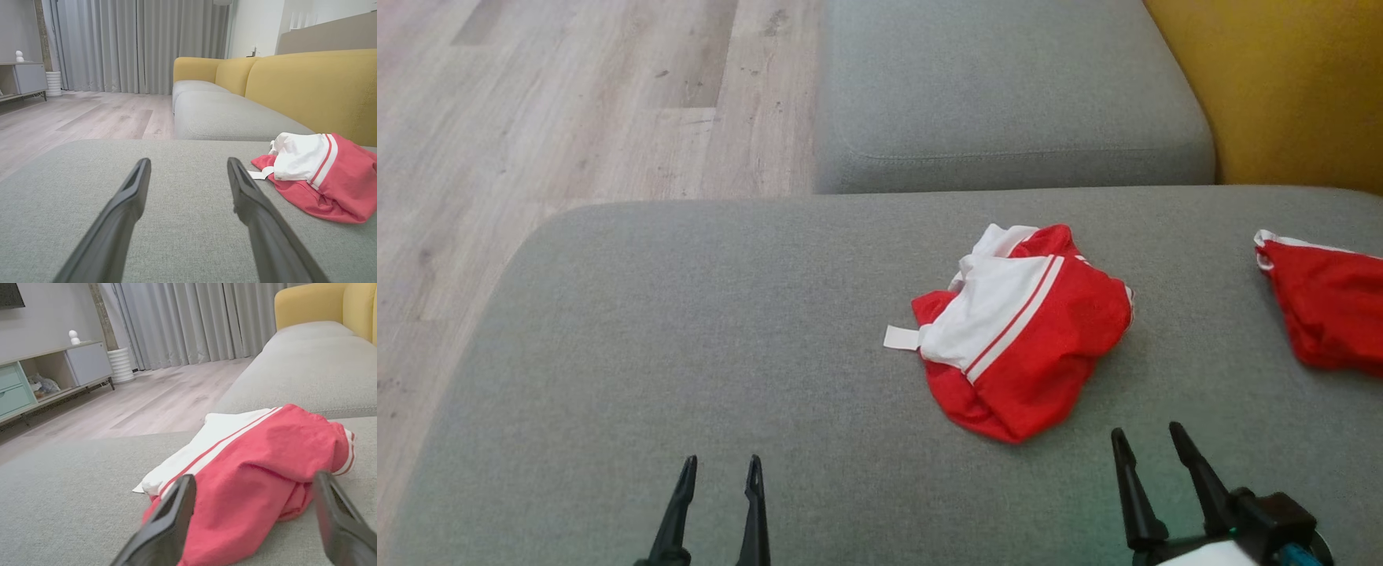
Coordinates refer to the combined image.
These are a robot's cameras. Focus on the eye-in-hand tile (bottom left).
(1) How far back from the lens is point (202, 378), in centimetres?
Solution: 297.1 cm
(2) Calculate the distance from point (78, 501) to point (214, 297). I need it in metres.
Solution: 3.705 m
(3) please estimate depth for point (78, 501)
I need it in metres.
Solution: 0.372 m
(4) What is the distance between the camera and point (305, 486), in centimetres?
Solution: 23.5 cm
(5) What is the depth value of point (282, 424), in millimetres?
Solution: 258 mm
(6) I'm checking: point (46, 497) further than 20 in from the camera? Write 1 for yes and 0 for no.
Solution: 0
